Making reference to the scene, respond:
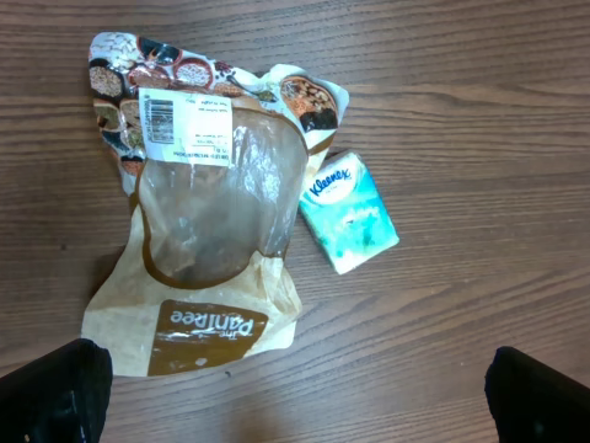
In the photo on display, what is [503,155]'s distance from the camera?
326 mm

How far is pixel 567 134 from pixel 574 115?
1.7 cm

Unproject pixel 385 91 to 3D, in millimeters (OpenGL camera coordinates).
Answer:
(66, 95, -291)

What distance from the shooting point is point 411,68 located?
0.291m

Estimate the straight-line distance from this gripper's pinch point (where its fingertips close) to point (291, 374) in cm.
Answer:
25.7

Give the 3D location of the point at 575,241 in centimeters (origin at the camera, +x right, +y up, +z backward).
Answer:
(26.0, -1.9, -36.6)

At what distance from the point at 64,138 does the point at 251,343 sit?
0.599 ft

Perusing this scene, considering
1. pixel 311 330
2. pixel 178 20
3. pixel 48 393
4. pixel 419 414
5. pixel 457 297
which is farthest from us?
pixel 419 414

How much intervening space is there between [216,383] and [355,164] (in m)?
0.204

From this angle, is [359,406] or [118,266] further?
[359,406]

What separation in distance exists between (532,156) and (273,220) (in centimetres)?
23.5

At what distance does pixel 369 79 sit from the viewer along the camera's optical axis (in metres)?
0.286

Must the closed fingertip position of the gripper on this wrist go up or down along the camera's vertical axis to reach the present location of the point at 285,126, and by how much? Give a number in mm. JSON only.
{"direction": "up", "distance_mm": 91}

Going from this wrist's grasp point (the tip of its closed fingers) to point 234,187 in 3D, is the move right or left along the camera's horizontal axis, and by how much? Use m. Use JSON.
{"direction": "left", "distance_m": 0.035}

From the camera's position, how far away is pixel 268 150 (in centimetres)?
23.7

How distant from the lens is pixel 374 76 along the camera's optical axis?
0.286 metres

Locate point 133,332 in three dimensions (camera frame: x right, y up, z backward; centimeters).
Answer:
(-10.3, -7.1, -25.3)

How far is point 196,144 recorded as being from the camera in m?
0.220

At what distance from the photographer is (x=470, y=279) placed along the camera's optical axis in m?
0.350

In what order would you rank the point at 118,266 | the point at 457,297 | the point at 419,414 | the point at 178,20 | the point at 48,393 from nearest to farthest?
the point at 48,393
the point at 178,20
the point at 118,266
the point at 457,297
the point at 419,414

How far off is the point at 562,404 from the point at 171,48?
21.9cm

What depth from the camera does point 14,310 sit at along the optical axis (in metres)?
0.272

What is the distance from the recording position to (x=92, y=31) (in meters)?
0.241

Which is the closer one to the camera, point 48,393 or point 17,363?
point 48,393

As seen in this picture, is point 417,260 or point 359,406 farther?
point 359,406

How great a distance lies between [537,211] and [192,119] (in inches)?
11.91

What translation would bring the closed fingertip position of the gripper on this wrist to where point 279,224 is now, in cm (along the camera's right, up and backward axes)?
(-0.9, 3.2, -15.9)
